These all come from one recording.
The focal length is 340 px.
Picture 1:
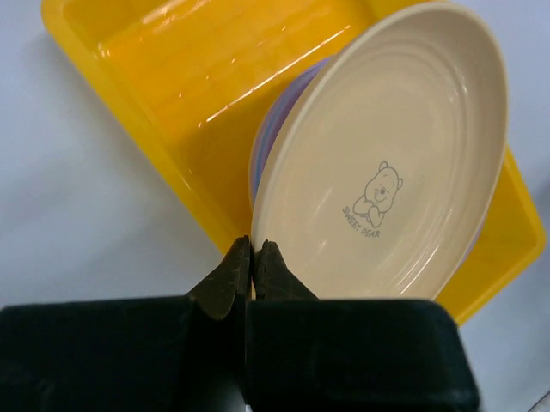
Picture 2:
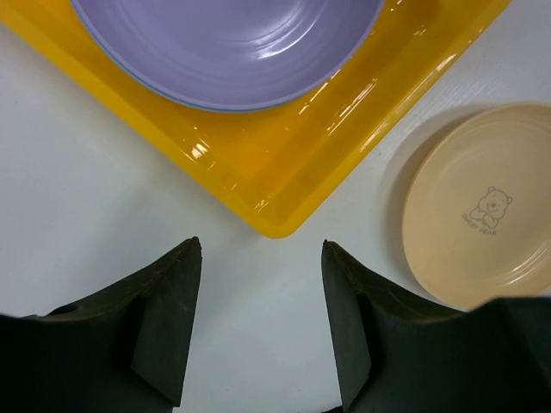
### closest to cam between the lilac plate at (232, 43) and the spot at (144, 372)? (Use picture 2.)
the spot at (144, 372)

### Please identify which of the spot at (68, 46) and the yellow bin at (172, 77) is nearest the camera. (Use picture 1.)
the spot at (68, 46)

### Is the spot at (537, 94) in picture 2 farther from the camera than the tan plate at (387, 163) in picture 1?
yes

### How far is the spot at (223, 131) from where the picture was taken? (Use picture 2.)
28.3 cm

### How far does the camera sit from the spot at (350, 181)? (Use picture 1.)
17.8 cm

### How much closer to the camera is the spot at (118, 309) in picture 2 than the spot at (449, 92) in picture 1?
11.5 cm

